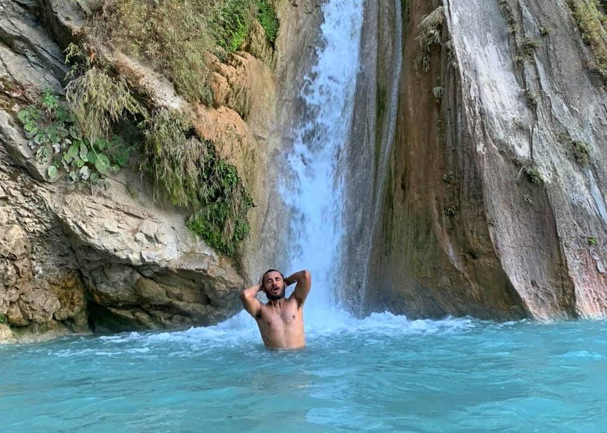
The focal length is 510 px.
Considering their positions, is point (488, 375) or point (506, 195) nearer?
point (488, 375)

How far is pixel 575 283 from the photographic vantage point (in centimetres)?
708

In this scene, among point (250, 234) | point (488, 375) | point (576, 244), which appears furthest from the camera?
point (250, 234)

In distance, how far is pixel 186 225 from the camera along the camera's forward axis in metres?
8.40

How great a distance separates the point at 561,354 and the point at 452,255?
285 cm

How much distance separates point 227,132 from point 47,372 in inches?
190

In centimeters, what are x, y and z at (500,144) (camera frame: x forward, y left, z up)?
(771, -298, 110)

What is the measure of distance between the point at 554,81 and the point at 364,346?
219 inches

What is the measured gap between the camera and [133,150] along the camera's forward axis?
825 cm

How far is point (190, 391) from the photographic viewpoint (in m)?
4.32

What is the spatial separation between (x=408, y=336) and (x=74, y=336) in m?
5.42

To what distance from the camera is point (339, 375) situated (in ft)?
15.2

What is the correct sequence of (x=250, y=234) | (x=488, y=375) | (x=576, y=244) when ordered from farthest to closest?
(x=250, y=234) → (x=576, y=244) → (x=488, y=375)

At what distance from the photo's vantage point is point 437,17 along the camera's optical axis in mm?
8531

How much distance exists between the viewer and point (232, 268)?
867 centimetres

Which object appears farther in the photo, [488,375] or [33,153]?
[33,153]

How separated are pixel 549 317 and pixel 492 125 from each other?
2.92m

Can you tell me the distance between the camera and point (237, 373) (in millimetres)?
4895

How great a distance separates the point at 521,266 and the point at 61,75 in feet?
25.0

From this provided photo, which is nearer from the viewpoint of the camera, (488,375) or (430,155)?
(488,375)

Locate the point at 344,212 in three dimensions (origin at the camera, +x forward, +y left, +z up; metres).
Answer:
(9.77, -0.78, 0.08)

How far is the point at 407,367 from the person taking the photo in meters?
4.79

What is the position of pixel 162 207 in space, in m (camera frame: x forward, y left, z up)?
(8.36, 2.32, 0.15)
